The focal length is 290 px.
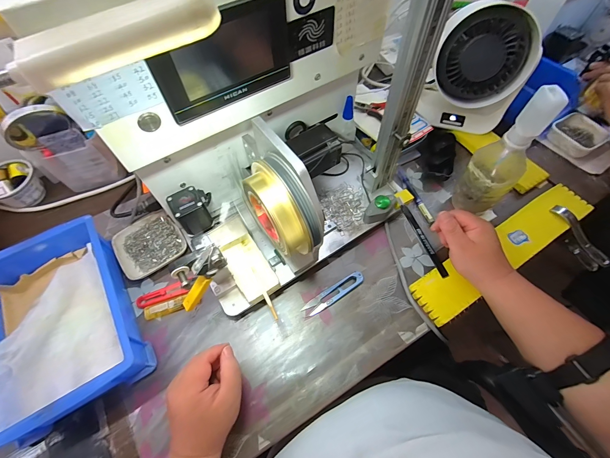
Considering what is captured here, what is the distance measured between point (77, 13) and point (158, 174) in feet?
0.652

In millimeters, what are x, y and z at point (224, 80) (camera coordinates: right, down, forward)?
(-100, -185, 365)

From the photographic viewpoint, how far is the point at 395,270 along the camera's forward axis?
45.4cm

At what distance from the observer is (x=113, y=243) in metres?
0.467

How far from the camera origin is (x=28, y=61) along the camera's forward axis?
4.65 inches

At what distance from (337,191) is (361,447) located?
353mm

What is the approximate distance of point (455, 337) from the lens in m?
0.526

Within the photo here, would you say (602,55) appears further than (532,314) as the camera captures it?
Yes

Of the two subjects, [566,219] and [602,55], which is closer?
[566,219]

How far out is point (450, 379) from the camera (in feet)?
1.481

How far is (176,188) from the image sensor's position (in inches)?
16.12

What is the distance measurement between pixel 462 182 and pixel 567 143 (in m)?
0.247

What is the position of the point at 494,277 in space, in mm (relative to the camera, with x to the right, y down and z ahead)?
(240, 61, 372)

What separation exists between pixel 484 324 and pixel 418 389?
0.634 ft

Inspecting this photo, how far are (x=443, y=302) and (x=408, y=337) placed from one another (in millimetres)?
70

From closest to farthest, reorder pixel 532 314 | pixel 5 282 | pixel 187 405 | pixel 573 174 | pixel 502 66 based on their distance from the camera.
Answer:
pixel 187 405
pixel 532 314
pixel 5 282
pixel 502 66
pixel 573 174

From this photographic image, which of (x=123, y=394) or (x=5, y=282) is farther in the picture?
(x=5, y=282)

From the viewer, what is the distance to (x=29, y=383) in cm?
36.9

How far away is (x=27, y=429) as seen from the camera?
311 millimetres

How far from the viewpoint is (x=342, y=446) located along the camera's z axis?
30.6cm

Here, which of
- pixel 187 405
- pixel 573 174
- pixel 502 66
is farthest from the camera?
pixel 573 174

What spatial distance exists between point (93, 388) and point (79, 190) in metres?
0.379

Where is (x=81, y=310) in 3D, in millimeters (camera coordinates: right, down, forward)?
(-321, 117, 422)
